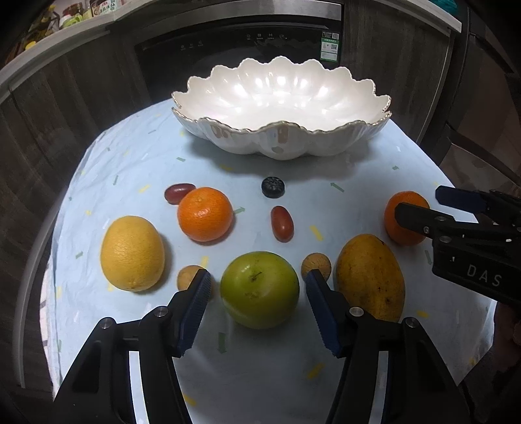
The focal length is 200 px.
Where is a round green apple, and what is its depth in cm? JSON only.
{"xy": [260, 289], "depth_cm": 9.8}
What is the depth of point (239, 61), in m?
0.406
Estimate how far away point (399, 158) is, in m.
0.204
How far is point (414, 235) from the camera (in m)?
0.125
